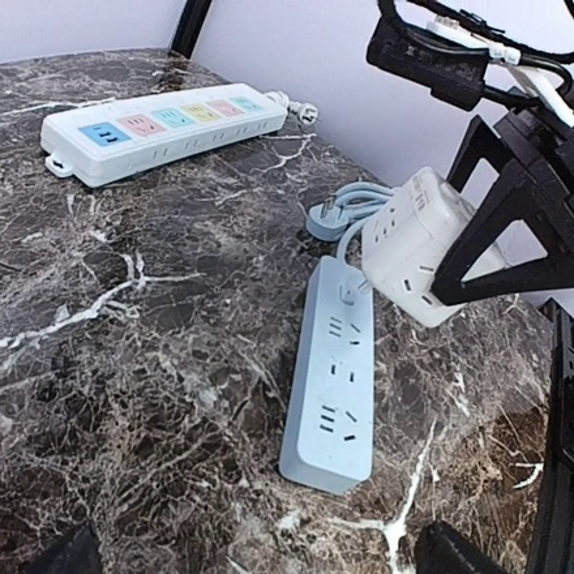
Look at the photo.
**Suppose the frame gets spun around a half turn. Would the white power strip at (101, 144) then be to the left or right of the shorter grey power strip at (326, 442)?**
right

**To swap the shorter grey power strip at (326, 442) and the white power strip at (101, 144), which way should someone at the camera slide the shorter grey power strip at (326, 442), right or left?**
left

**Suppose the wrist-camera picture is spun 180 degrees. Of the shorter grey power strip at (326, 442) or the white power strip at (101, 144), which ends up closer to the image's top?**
the shorter grey power strip

